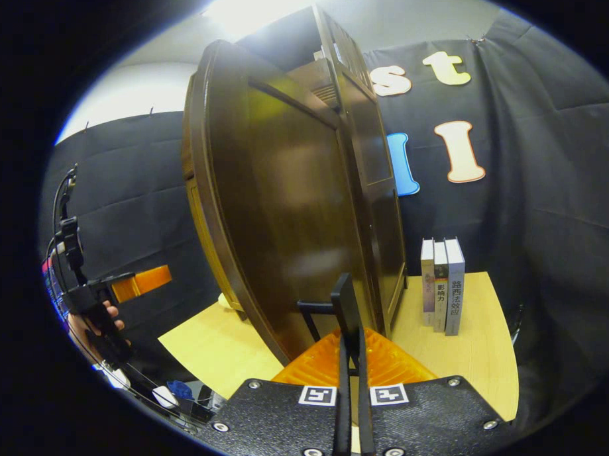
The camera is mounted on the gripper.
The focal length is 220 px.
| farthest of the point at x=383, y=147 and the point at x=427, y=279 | The point at x=383, y=147. |
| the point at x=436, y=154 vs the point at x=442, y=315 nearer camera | The point at x=442, y=315. |
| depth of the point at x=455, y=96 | 577 mm. |
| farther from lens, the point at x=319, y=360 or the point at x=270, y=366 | The point at x=270, y=366. |
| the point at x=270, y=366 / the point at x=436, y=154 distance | 1047 mm. |
